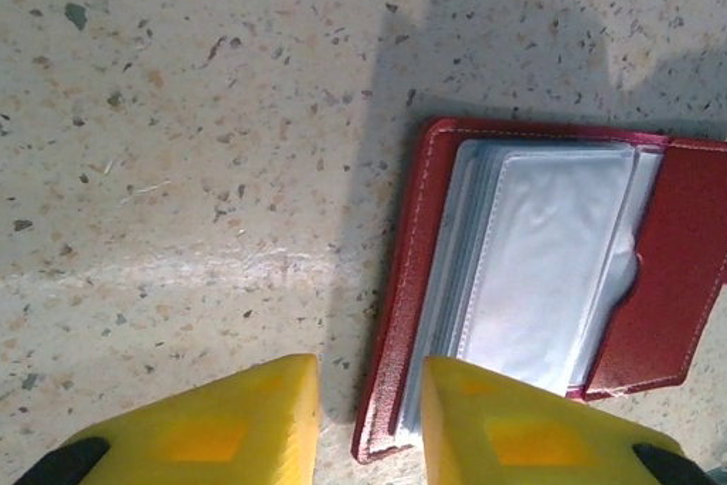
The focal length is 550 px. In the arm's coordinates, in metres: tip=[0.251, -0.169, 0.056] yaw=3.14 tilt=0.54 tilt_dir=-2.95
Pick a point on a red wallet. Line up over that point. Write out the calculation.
Red wallet: pixel (693, 250)
Where the gripper would land: (270, 265)
Error right in the image ≈ 0.160 m
Error up in the image ≈ -0.034 m, ignoring height (the point only appears above the landing spot because of the viewpoint)
Image right, in the arm's axes = (cos(yaw), sin(yaw)) = (cos(3.14), sin(3.14)) = (-1.000, 0.002)
Image up, in the arm's axes = (-sin(yaw), cos(yaw)) = (-0.002, -1.000)
Move = error right × image right + error up × image up = 0.160 × (-1.000, 0.002) + (-0.034) × (-0.002, -1.000) = (-0.160, 0.034) m
Goal = tip + move = (0.251, -0.169) + (-0.160, 0.034) = (0.091, -0.135) m
Distance to move = √((-0.160)² + 0.034²) = 0.164 m
Lined up before the move (within 0.02 m)? 0.164 ≥ 0.02, so no
